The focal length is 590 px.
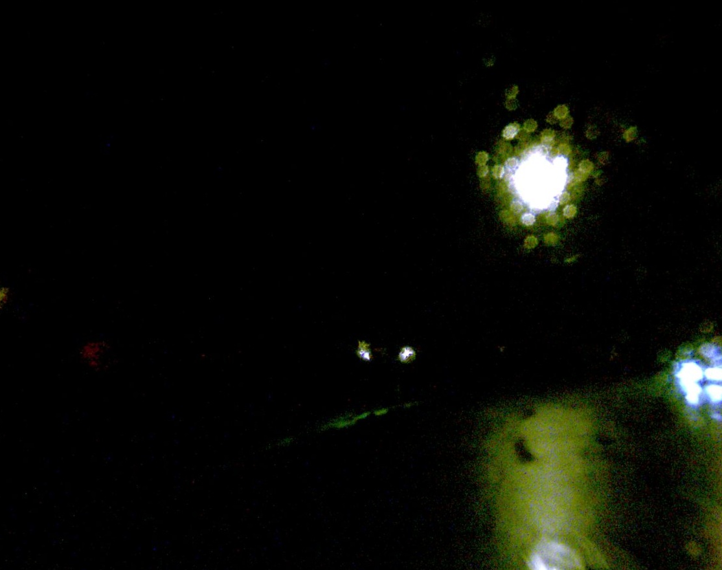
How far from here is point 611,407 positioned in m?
17.1

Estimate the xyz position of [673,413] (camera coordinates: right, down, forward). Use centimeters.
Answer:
(875, 341, 1483)

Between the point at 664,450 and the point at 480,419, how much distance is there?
6297 millimetres

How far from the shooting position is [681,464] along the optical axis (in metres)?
7.90

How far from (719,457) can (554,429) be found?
423cm

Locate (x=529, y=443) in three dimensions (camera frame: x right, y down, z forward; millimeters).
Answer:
(3368, 2970, 10536)

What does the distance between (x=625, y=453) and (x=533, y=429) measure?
3.40 metres

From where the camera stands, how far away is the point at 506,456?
910 centimetres

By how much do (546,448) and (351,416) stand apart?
6309mm

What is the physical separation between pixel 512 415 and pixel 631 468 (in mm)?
8183

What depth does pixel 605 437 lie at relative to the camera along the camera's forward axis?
36.2ft

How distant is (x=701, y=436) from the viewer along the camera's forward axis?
10.6 m

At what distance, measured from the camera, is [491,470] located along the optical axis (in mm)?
7993

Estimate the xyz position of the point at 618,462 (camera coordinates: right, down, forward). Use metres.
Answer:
(4.07, 2.67, 8.31)

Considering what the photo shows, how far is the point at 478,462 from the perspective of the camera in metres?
8.81

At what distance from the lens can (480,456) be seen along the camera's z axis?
30.6 feet

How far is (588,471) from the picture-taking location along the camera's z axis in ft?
25.2
